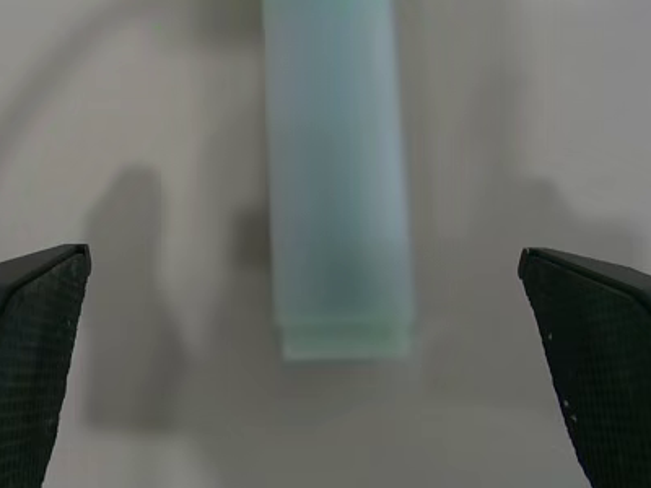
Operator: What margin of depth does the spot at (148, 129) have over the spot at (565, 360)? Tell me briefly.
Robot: Around 3.6 centimeters deeper.
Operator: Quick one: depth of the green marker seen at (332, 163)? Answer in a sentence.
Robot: Its depth is about 12.0 centimeters.
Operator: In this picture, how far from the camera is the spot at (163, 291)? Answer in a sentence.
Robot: The depth is 12.8 centimeters.
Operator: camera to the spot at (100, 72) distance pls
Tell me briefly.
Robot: Around 13.1 centimeters.
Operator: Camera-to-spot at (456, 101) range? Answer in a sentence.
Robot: That's 12.9 centimeters.
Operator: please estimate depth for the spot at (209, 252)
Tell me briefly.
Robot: About 12.8 centimeters from the camera.
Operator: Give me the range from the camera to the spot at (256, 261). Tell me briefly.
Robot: Roughly 12.8 centimeters.
